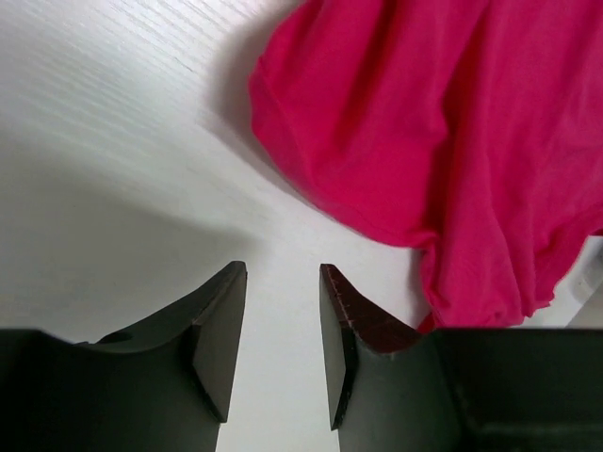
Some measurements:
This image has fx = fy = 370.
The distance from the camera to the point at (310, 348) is 253 mm.
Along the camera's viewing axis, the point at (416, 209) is 236 mm out.
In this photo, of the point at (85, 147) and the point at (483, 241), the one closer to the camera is the point at (85, 147).
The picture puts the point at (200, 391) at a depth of 83 mm.
